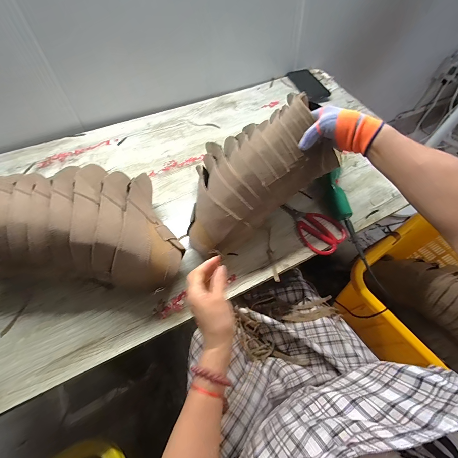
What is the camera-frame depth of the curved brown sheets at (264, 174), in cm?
48.5
